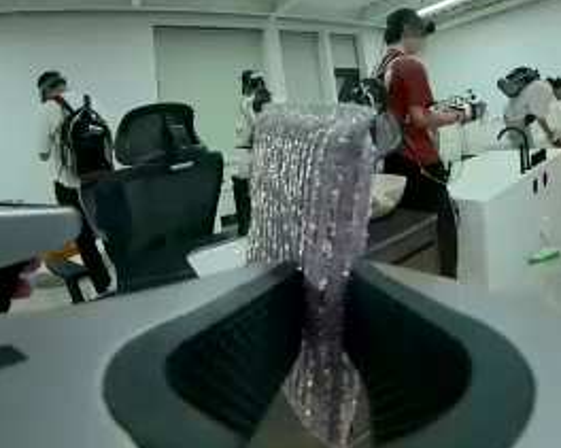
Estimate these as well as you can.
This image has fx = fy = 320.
- Check whether the distance from the camera to point x=94, y=28 exceeds 2 meters. Reply YES or NO.
- YES
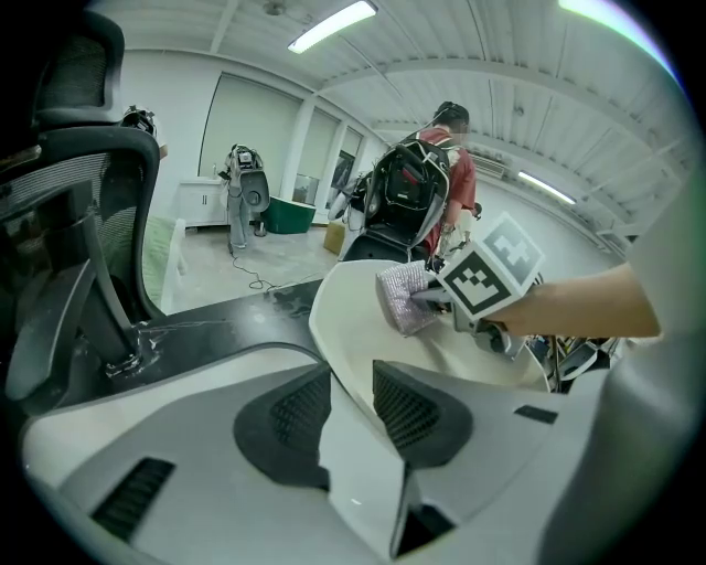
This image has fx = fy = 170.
- Check whether the distance from the camera to point x=366, y=139 exceeds 2.3 meters. Reply YES or NO.
- YES
